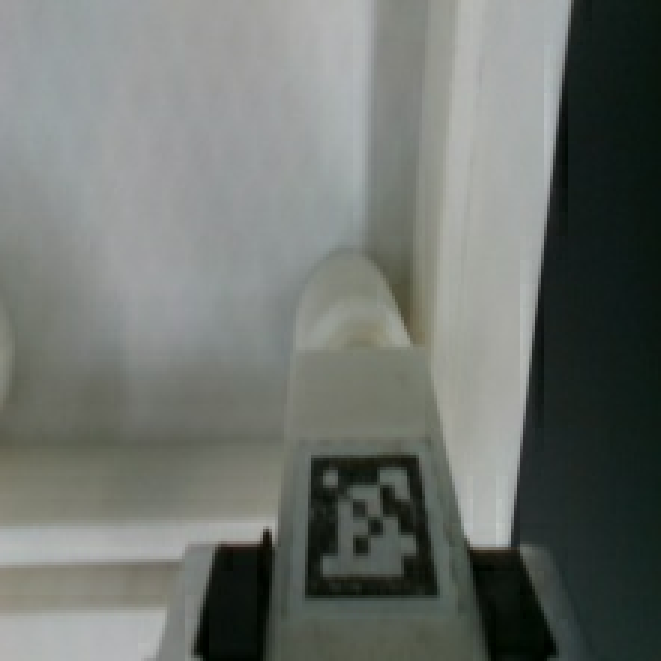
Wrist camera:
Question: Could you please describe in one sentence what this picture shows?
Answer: A pale part with a black-and-white square marker and a rounded far end sits between two dark gripper pads, above the corner of a white surface with raised edges.

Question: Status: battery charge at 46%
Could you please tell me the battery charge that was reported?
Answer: The reported battery charge is 46%.

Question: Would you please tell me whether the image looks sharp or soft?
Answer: The image looks rather soft and slightly blurry.

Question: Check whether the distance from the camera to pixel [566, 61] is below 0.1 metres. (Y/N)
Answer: N

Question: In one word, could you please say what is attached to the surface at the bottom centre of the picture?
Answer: Marker

